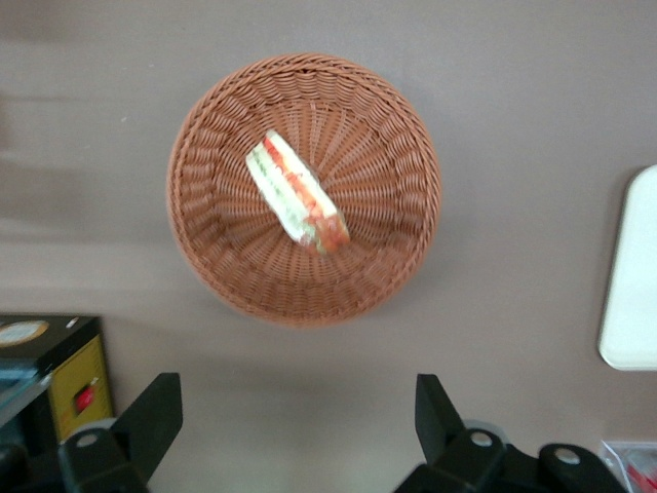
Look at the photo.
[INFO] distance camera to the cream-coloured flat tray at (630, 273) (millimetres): 499
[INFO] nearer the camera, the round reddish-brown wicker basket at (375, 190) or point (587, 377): round reddish-brown wicker basket at (375, 190)
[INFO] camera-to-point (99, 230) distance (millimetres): 495
